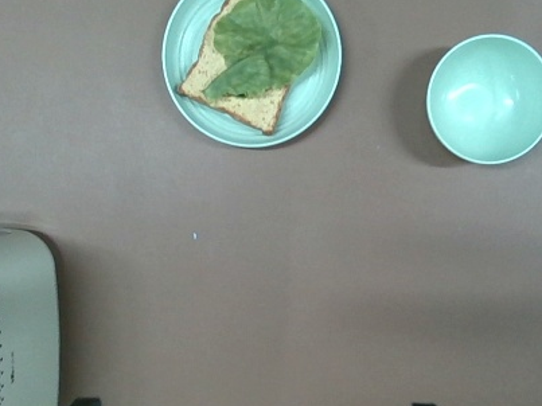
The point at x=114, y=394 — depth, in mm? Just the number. 627
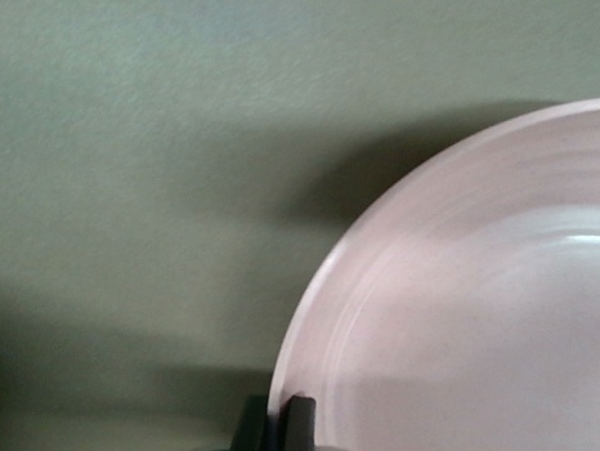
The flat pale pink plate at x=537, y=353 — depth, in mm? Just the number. 159
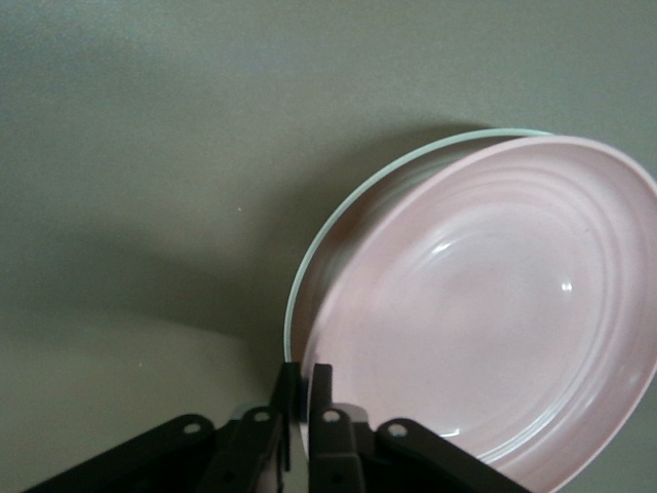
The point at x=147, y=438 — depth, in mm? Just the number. 106
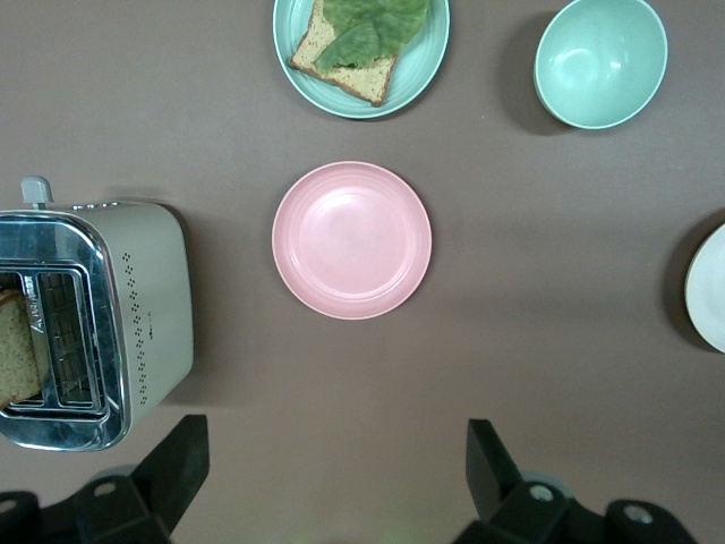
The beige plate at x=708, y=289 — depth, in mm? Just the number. 537
